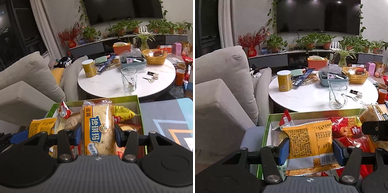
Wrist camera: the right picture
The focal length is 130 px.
Give an estimate of the overall length of the yellow can seen at (284, 80). 134 mm
How wide is the yellow can seen at (284, 80) from the gripper's point of view? 81 mm
Which is farther away in this picture, the wicker basket seen at (355, 76) or the beige sofa seen at (213, 92)? the wicker basket
